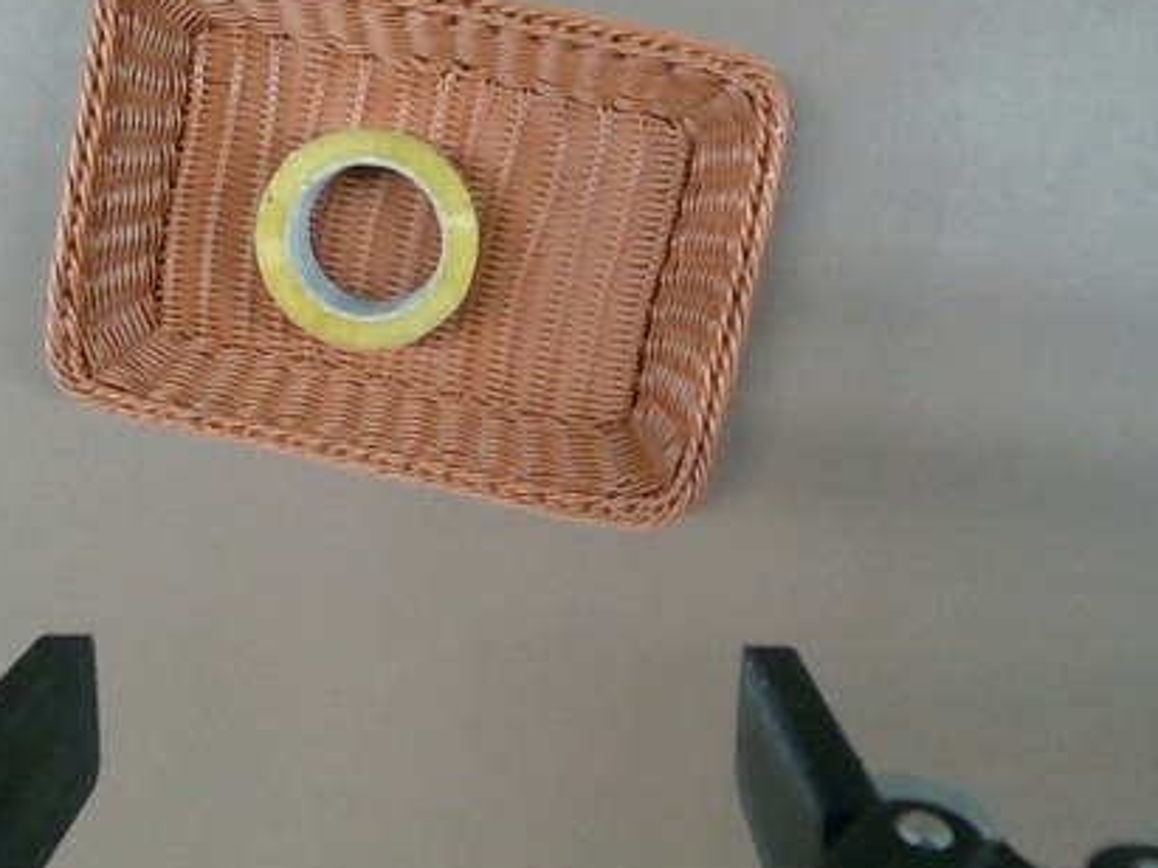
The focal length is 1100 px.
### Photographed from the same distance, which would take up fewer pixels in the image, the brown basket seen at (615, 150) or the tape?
The tape.

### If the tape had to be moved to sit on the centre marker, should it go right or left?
Right.

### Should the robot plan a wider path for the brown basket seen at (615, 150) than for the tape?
Yes.

